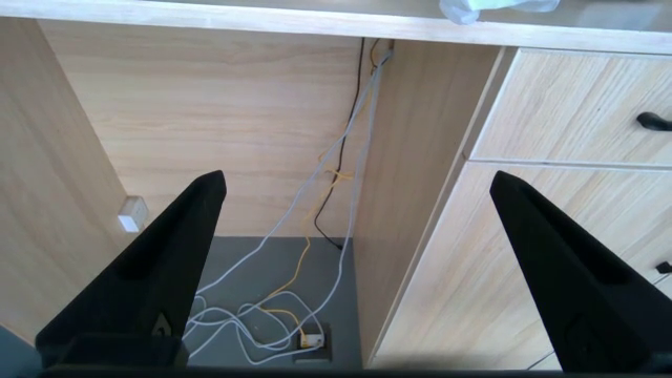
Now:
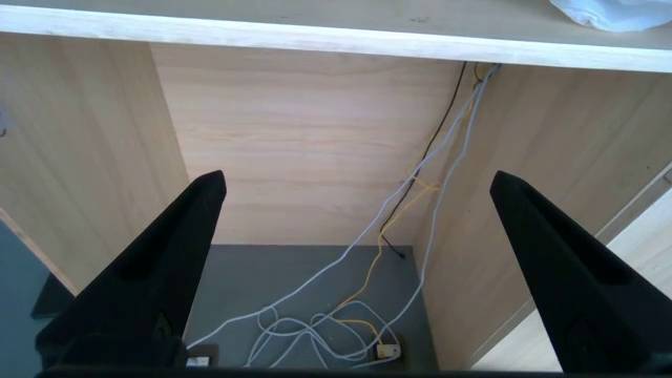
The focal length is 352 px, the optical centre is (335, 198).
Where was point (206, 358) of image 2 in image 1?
hidden
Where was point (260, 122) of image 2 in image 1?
[172, 111]
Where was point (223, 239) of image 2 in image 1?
hidden
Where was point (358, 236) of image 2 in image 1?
[296, 228]
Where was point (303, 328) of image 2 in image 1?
[229, 317]
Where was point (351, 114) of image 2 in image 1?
[259, 103]
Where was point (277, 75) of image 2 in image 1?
[177, 63]
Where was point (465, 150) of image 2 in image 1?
[374, 139]
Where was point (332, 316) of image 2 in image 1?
[260, 306]
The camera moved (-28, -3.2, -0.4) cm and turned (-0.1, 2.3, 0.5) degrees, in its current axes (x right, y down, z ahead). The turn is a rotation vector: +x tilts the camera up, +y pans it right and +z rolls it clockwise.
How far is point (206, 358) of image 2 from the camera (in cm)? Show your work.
In image 1: hidden, so can't triangulate
Estimated depth ≈ 106.1 cm
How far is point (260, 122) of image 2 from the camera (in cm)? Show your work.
In image 1: (172, 111)
Lens distortion: small
Without the rotation = (172, 111) rotated by (0.1, -2.3, -0.5) degrees = (154, 110)
Parallax in x = 154 - 260 = -106 px
Pixels from centre = 154 - 335 = -181 px
Depth = (focal length × move right - pixels from centre × move ahead) / parallax = (352 × (-28) - (-181) × (-0.4)) / (-106) = (-9856 - 72.4) / (-106) = -9928.4 / (-106) = 93.7 cm
